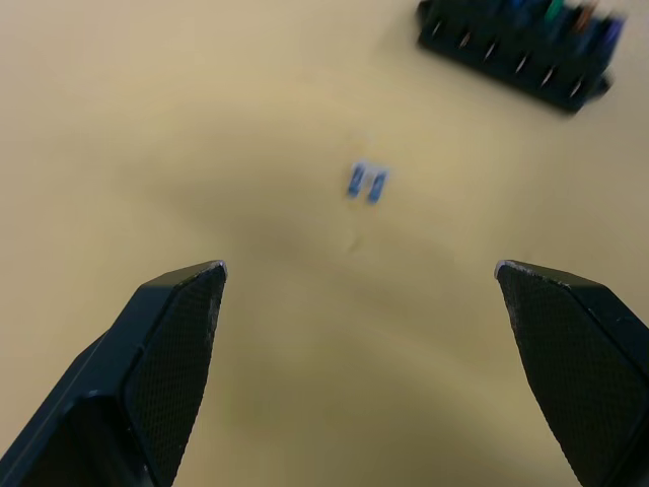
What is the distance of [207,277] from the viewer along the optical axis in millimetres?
89

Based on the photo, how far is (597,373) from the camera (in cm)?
6.4

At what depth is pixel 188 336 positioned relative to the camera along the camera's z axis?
2.98 inches

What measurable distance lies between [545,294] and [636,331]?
0.062ft

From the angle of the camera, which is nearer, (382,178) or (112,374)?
(112,374)

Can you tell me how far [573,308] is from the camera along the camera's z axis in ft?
0.235

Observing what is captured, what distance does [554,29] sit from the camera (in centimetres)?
19.6

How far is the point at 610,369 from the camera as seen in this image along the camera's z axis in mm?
62

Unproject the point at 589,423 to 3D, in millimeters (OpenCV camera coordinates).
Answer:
(46, 32, 66)

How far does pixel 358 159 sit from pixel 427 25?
0.291 ft

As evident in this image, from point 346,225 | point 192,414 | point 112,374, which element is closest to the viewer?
point 112,374

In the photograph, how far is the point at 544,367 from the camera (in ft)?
0.266

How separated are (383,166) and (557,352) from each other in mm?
129

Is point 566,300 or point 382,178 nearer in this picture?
point 566,300

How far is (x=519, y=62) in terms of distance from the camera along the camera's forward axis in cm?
20.5

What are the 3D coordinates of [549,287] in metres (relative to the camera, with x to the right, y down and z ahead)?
(0.047, 0.010, 0.080)

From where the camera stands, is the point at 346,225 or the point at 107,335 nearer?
the point at 107,335

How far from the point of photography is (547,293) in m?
0.081

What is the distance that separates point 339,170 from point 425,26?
0.098 meters

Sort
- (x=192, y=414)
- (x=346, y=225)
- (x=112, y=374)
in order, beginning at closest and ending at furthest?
(x=112, y=374) → (x=192, y=414) → (x=346, y=225)

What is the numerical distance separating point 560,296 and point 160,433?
7.6 cm

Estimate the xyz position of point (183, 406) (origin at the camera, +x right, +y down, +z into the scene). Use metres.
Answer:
(-0.025, 0.031, 0.073)

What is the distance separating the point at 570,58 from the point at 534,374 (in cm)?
18.0
